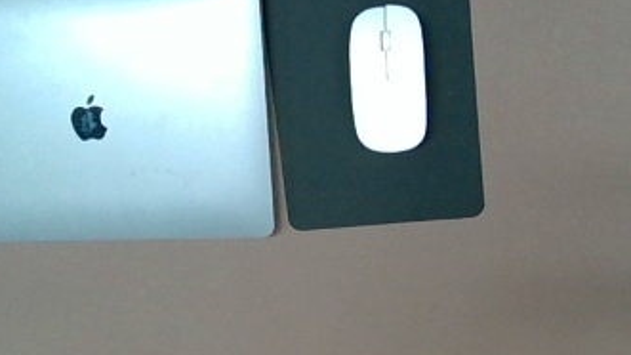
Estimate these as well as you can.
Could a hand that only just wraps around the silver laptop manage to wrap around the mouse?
Yes.

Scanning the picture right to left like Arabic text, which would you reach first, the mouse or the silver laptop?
The mouse.

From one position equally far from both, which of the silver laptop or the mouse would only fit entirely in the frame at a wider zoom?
The silver laptop.

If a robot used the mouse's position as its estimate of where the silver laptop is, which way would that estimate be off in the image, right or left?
Right.

